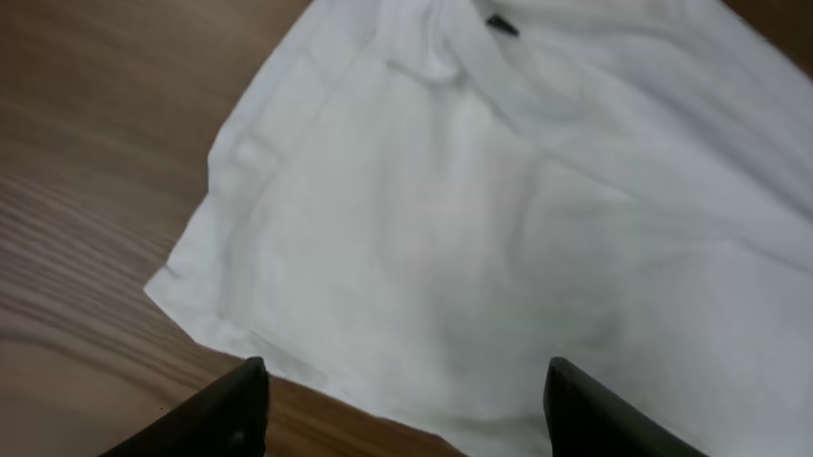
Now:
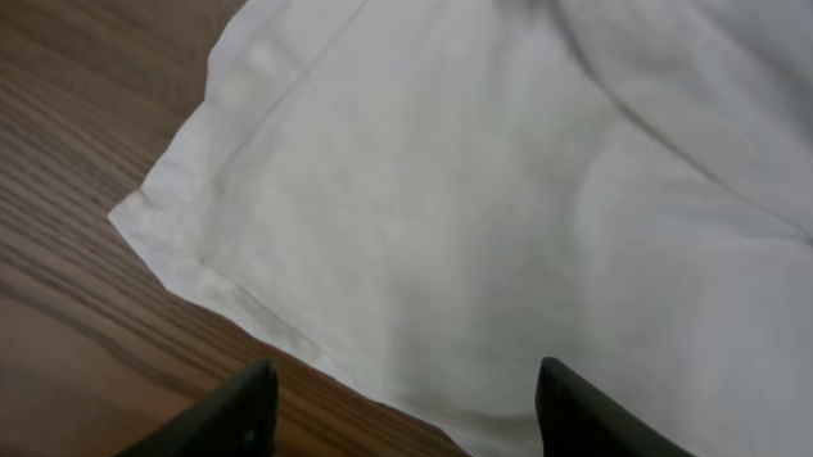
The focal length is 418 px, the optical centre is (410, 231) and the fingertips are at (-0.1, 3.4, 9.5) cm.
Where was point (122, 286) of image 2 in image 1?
[161, 343]
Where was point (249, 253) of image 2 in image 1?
[258, 306]
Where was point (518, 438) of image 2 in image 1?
[508, 436]
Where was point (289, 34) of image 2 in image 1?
[269, 130]
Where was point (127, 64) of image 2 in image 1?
[146, 170]
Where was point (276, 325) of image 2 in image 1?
[287, 361]
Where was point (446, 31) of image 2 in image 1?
[394, 113]
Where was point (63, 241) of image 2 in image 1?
[111, 312]
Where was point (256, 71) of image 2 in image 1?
[245, 164]
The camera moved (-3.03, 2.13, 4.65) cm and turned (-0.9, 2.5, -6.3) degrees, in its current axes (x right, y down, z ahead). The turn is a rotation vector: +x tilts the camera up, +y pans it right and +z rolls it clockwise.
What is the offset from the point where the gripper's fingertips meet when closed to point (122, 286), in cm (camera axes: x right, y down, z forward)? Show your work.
Match in image 1: (161, 343)
Lens distortion: small
With the camera's turn undone = (161, 343) rotated by (0.9, -2.5, 6.3) degrees = (126, 309)
Parallax in y = 309 - 286 = 23 px
Pixels from centre = 309 - 231 = 78 px
Depth = (focal length × move down - pixels from centre × move ahead) / parallax = (418 × 2.13 - 78 × 4.65) / 23 = (890.34 - 362.7) / 23 = 527.64 / 23 = 22.9 cm
Right of the camera ≈ -16.0 cm
Down from the camera ≈ 3.1 cm
From the fingertips = (right, down, depth) - fingertips = (-16.0, 3.1, 22.9) - (-0.1, 3.4, 9.5) = (-15.9, -0.3, 13.4) cm
Between the fingers? no
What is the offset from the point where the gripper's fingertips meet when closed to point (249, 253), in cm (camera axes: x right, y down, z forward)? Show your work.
Match in image 1: (258, 306)
Lens distortion: small
With the camera's turn undone = (258, 306) rotated by (0.9, -2.5, 6.3) degrees = (230, 282)
Parallax in y = 282 - 253 = 29 px
Pixels from centre = 282 - 231 = 51 px
Depth = (focal length × move down - pixels from centre × move ahead) / parallax = (418 × 2.13 - 51 × 4.65) / 29 = (890.34 - 237.15) / 29 = 653.19 / 29 = 22.5 cm
Right of the camera = (x - centre x) × depth / focal length = (249 - 410) × 22.5 / 418 = -8.7 cm
Down from the camera = (y - centre y) × depth / focal length = (253 - 231) × 22.5 / 418 = 1.2 cm
From the fingertips = (right, down, depth) - fingertips = (-8.7, 1.2, 22.5) - (-0.1, 3.4, 9.5) = (-8.6, -2.2, 13.0) cm
Between the fingers? no
